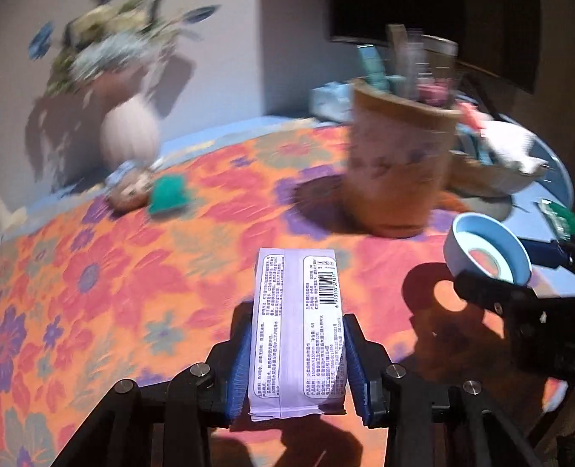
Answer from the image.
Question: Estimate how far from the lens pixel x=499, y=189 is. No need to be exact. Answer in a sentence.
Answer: Pixel x=499, y=189 appears at a camera distance of 22 centimeters.

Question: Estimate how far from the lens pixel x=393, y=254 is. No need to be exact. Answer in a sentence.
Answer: Pixel x=393, y=254 appears at a camera distance of 21 centimeters.

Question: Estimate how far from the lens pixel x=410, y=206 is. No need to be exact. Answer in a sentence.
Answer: Pixel x=410, y=206 appears at a camera distance of 20 centimeters.

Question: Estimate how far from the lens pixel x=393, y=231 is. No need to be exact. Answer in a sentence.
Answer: Pixel x=393, y=231 appears at a camera distance of 22 centimeters.

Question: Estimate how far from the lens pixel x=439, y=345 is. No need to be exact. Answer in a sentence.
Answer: Pixel x=439, y=345 appears at a camera distance of 14 centimeters.

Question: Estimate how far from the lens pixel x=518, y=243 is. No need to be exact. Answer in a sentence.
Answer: Pixel x=518, y=243 appears at a camera distance of 13 centimeters.

